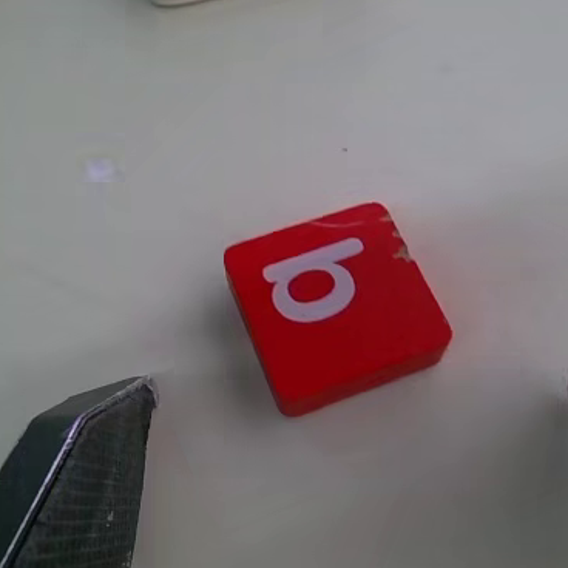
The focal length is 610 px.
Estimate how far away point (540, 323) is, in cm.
11.1
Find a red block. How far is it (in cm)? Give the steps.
Location: (341, 312)
Opposite edges: (252, 336), (420, 272)
Apparent span = sqrt((420 - 252)^2 + (336 - 272)^2) = 180 px
Physical span: about 3.0 cm
Distance from the camera = focal length * physical span / apparent span = 610 * 3.0 / 180 = 10.2 cm
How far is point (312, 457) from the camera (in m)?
0.103
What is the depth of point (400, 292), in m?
0.102
